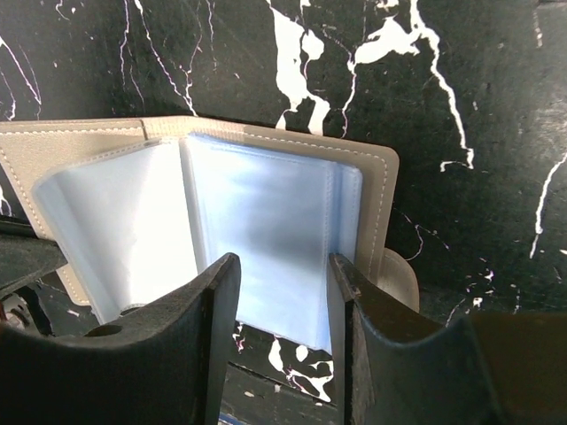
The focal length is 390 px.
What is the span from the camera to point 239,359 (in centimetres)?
23.2

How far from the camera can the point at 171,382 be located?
0.069m

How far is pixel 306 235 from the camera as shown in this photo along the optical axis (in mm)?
153

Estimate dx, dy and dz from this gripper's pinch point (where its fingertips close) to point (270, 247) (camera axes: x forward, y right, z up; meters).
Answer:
(0.014, -0.004, 0.004)

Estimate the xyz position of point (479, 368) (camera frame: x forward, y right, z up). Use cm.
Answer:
(3.3, 1.7, -1.4)

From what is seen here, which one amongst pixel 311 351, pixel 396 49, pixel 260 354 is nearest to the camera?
pixel 396 49

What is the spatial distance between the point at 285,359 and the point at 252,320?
3.8cm

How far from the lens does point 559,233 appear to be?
0.392 feet

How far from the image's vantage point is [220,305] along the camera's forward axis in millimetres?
111

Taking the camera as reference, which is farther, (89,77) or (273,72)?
(89,77)

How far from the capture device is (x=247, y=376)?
0.242 meters

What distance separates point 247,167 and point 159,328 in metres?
0.086

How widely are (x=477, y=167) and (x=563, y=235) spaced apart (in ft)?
0.117

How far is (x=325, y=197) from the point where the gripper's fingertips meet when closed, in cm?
3.1

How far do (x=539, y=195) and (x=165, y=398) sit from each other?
0.119 m

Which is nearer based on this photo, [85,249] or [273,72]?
[273,72]

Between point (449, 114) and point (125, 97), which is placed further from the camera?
point (125, 97)

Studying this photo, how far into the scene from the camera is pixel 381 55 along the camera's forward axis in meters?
0.116

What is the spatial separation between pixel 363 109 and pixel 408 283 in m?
0.071

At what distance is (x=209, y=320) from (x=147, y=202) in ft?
0.283

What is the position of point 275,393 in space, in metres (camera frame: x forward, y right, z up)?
(0.239, -0.005, -0.113)

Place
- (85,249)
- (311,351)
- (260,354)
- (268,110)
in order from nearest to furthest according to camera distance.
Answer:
(268,110) < (85,249) < (311,351) < (260,354)

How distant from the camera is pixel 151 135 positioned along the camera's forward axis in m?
0.157

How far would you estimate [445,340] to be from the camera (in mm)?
39

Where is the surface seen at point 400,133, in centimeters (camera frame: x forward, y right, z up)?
(12.5, 3.9, 2.6)

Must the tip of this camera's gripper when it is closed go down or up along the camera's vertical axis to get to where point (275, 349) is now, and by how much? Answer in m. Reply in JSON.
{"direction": "down", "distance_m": 0.057}

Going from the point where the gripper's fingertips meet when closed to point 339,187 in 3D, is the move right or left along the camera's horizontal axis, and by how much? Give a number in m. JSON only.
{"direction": "right", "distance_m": 0.021}
